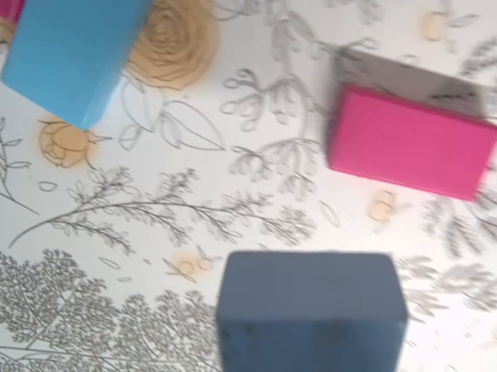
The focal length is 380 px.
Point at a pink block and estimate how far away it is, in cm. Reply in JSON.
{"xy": [409, 144], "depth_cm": 13.7}
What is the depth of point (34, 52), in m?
0.12
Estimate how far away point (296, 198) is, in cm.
16.0
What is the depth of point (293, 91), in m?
0.14
